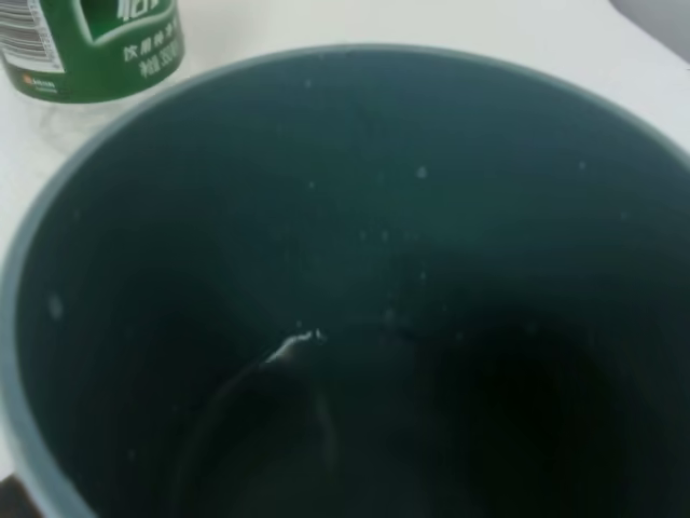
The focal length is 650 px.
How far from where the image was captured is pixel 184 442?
5.45 inches

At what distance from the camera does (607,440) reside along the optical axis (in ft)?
0.33
